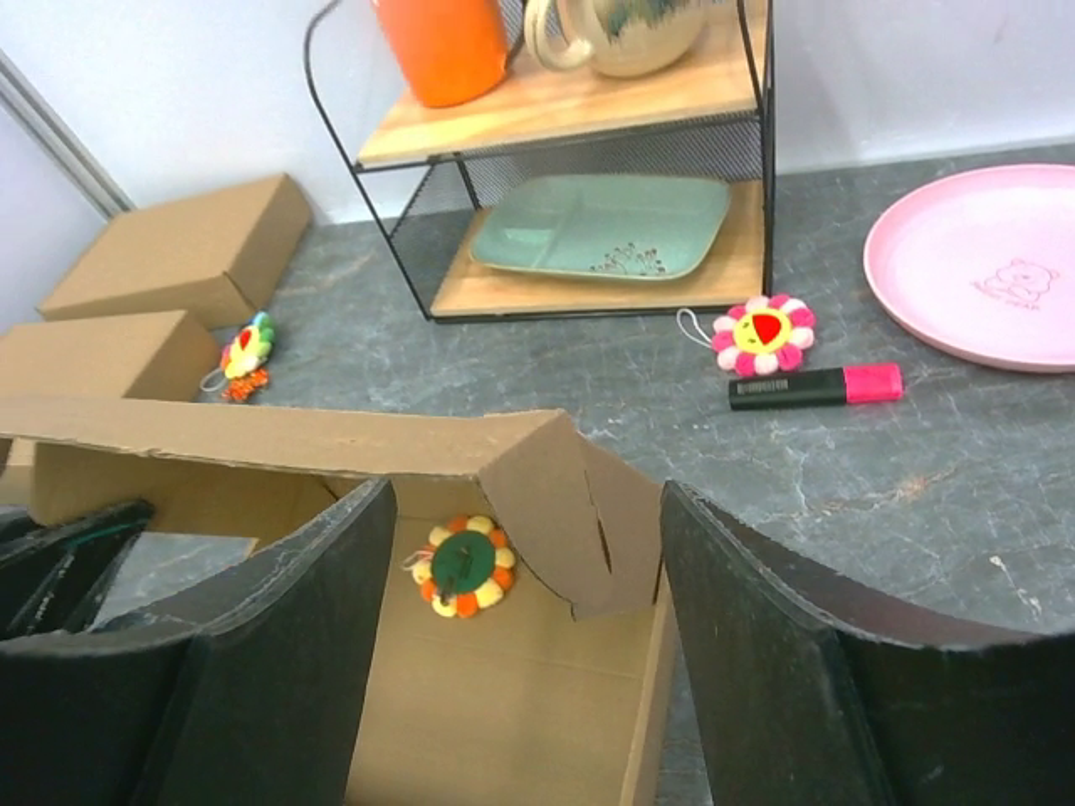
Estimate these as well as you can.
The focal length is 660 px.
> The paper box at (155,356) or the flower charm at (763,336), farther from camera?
paper box
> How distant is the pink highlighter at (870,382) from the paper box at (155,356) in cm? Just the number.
58.8
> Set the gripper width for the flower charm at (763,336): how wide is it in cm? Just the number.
6.9
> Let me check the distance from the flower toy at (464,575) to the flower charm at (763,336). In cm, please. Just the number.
26.1
